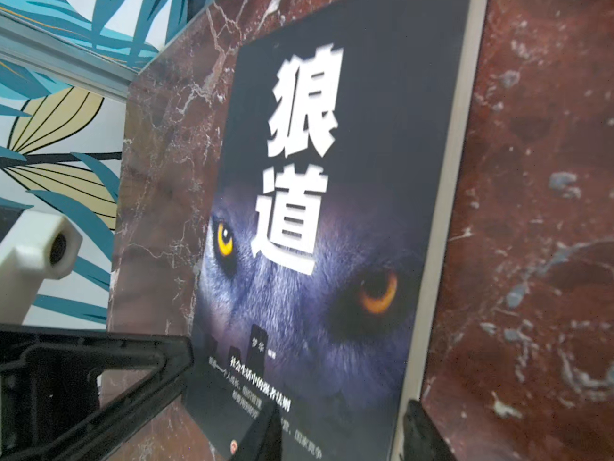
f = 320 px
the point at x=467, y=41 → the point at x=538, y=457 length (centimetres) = 12.2
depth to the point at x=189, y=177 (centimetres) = 26.0
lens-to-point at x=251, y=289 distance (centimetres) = 16.4
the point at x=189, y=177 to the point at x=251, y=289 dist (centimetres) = 13.2
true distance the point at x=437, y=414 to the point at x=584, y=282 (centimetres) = 6.2
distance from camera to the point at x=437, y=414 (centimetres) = 10.7
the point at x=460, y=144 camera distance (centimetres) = 10.3
